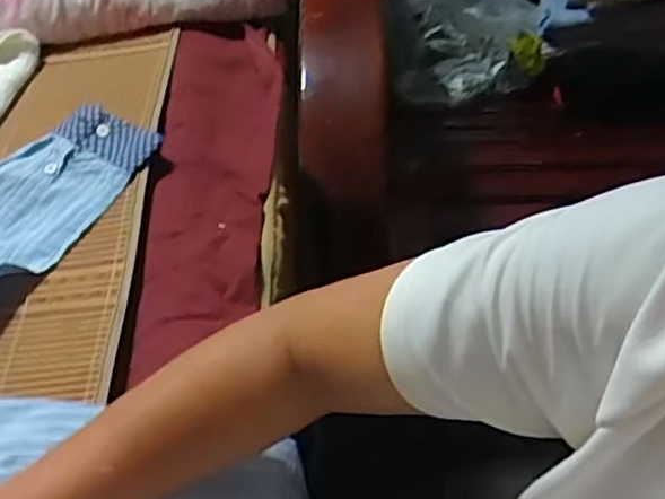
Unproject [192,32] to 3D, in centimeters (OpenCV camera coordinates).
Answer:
(-14.9, -23.1, 80.0)

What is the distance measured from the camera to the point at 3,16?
0.798 m

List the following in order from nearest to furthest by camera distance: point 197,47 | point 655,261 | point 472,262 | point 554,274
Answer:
point 655,261 < point 554,274 < point 472,262 < point 197,47

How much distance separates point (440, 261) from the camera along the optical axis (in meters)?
0.390

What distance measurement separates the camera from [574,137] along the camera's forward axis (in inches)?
34.93

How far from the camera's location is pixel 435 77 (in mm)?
966

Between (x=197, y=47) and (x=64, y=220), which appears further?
(x=197, y=47)

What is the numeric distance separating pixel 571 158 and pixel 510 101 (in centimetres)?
12.4

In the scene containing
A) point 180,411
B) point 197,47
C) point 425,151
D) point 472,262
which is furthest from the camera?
point 425,151

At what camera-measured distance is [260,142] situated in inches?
28.50

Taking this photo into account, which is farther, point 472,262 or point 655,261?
point 472,262

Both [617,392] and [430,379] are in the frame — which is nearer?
[617,392]

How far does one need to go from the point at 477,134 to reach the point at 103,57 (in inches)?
17.35

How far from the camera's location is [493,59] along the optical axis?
3.162 ft

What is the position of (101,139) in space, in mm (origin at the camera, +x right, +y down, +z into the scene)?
(-215, -102, 697)

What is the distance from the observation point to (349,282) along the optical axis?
457mm

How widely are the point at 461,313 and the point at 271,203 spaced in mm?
344

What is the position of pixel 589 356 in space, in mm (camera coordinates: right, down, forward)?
(104, 43, 312)

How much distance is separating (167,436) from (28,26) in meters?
0.558

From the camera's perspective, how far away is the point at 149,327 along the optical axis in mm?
601

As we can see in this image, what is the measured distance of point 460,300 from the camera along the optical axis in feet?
1.191

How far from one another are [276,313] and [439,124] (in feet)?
1.735

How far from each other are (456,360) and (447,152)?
1.839ft
